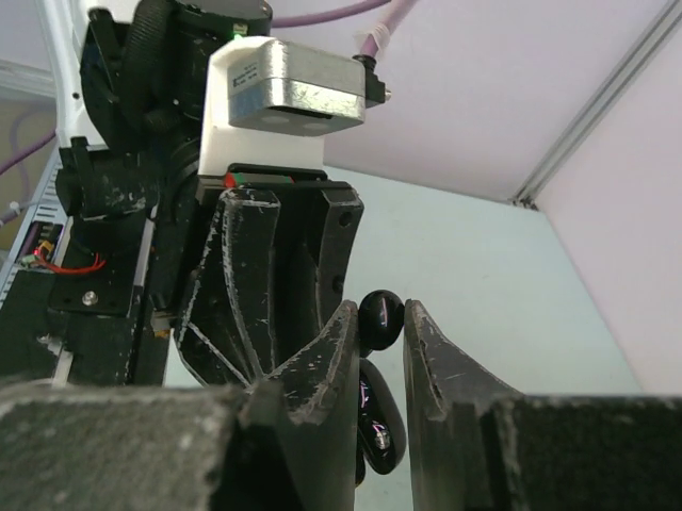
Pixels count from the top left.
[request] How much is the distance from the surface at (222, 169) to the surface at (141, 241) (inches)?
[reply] About 15.1 inches.
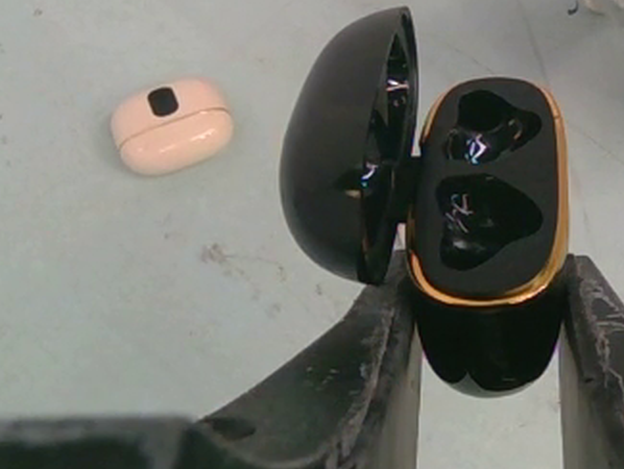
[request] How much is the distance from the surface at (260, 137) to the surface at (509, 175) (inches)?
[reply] About 12.4 inches.
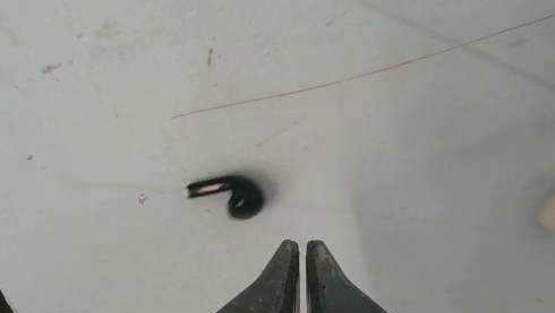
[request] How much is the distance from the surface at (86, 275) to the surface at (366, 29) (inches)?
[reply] About 6.0 inches.
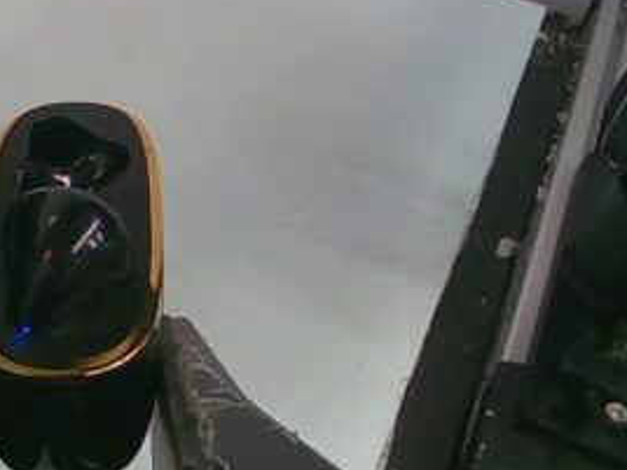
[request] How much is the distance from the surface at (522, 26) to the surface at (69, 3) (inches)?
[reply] About 11.5 inches.
